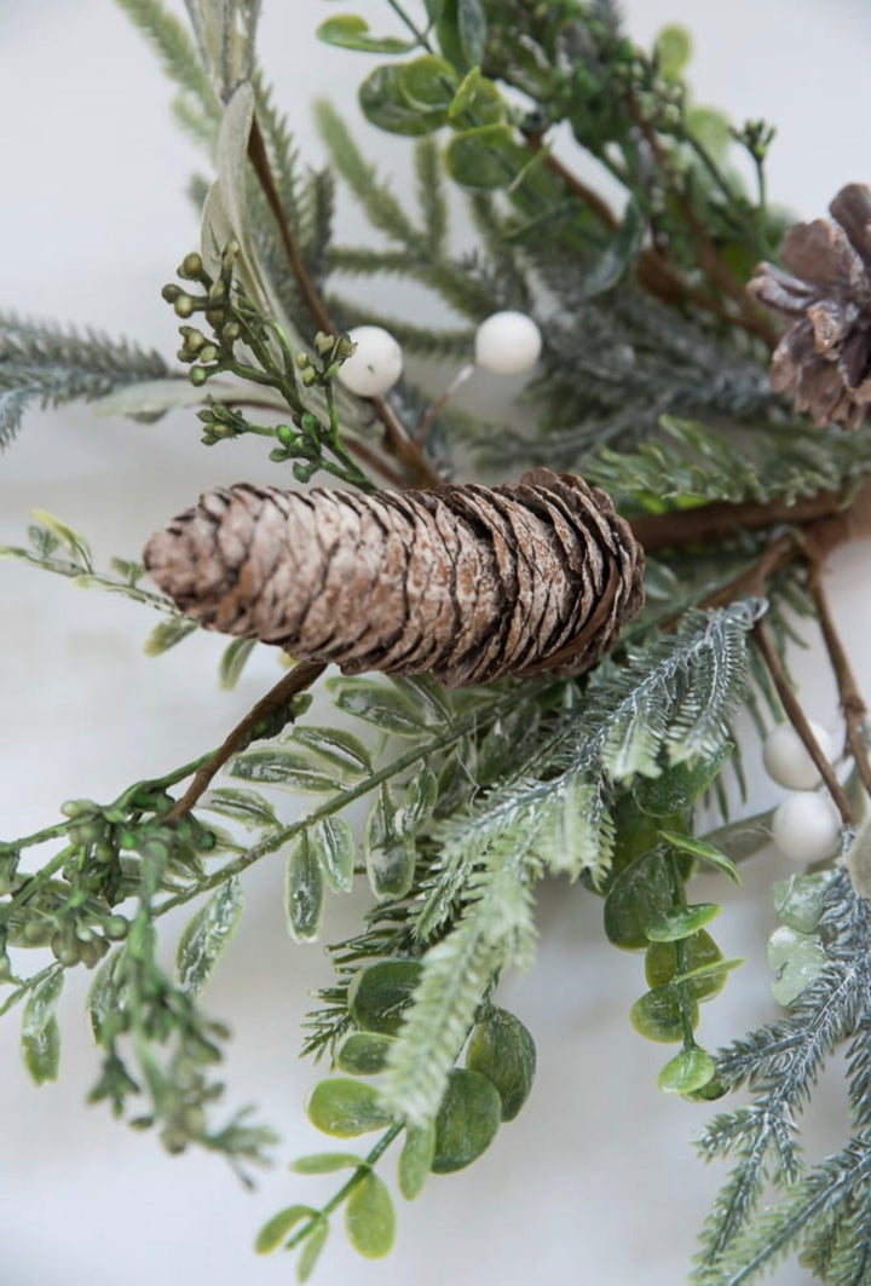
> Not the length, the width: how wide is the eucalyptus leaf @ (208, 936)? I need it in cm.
0.8
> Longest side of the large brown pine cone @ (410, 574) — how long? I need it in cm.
8.3
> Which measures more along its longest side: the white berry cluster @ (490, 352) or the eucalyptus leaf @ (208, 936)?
white berry cluster
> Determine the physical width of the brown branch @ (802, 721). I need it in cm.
0.3
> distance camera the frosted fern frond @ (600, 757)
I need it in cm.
31.4
